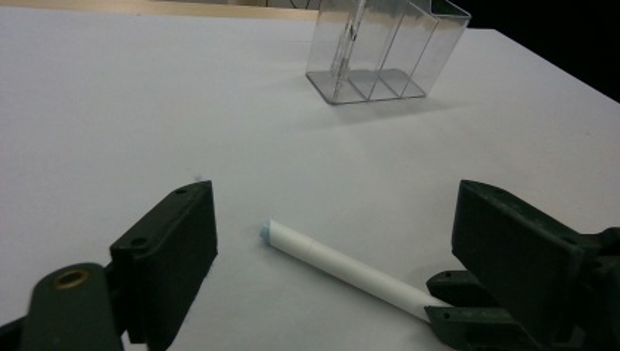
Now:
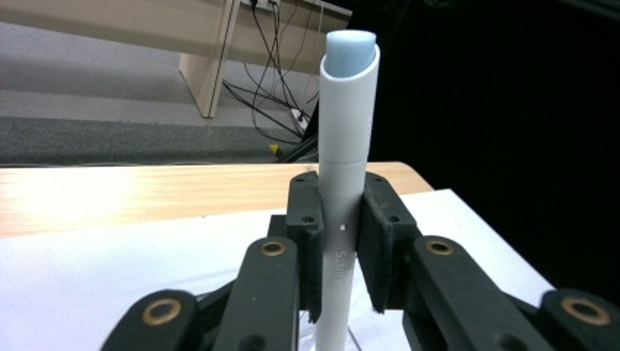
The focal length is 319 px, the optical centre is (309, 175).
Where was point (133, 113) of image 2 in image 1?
hidden
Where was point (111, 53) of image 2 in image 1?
out of view
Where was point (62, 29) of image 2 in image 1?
out of view
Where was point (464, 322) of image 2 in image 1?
on the gripper
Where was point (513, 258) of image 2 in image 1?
[550, 66]
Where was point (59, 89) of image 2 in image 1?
hidden
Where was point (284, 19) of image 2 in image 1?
out of view
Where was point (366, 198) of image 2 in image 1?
on the gripper
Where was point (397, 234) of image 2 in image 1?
on the gripper
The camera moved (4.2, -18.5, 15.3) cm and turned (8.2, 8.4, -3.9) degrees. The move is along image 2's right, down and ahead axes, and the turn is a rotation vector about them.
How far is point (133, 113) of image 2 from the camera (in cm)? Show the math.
In image 1: hidden, so can't triangulate
Depth by eye ≈ 147.6 cm
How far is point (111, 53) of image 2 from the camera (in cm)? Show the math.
In image 1: out of view, so can't triangulate
Depth by eye ≈ 185.5 cm
